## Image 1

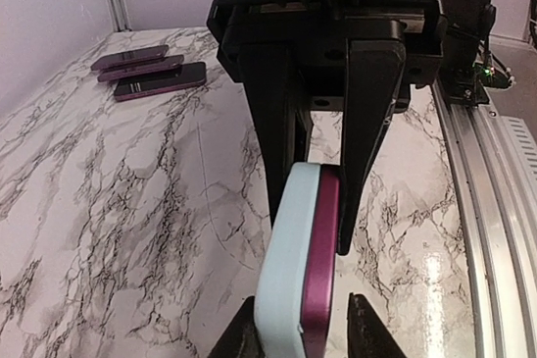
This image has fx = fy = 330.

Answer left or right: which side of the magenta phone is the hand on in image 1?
Right.

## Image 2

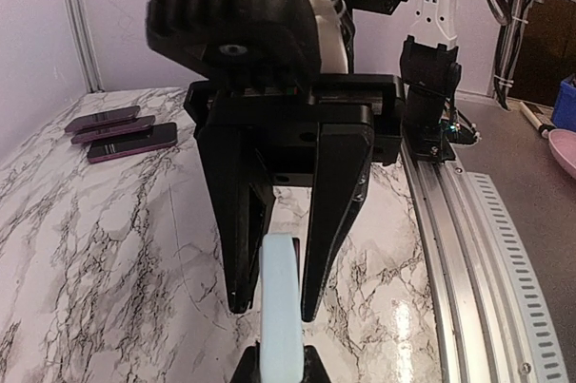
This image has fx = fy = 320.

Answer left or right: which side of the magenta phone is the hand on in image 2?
Right.

